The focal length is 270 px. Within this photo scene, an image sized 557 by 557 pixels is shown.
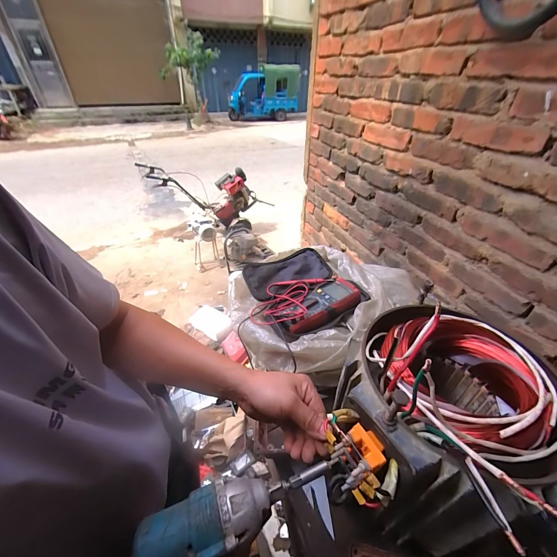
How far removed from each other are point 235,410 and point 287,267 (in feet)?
2.88

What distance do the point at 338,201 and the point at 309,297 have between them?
843mm

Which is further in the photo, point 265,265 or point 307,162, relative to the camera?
point 307,162

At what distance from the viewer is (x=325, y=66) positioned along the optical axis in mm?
1143

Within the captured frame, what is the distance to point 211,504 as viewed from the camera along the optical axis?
25.0 centimetres

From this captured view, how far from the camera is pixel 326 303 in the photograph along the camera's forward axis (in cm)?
58.6

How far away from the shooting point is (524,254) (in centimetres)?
62.7

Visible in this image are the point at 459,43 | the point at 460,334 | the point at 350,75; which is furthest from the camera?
the point at 350,75

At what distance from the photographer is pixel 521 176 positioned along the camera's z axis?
23.37 inches

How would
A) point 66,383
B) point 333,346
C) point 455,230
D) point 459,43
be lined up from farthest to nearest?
point 455,230 → point 459,43 → point 333,346 → point 66,383

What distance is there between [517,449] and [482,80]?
2.429ft

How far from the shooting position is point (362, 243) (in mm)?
1209

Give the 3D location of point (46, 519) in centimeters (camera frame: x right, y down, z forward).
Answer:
(-18.6, 19.3, 21.4)

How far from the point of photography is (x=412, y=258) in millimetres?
961

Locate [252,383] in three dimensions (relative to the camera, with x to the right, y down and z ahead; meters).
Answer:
(-0.033, 0.133, 0.339)

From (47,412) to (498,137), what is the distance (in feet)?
2.95

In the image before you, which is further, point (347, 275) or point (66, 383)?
point (347, 275)

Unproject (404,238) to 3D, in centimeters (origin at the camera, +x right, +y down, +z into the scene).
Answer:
(45.6, -14.5, 96.6)

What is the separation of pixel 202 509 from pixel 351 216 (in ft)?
3.88

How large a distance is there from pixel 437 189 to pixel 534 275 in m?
0.34

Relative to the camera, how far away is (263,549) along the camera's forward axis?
97.9 cm

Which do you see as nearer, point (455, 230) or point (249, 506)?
point (249, 506)

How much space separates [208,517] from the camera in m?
0.24
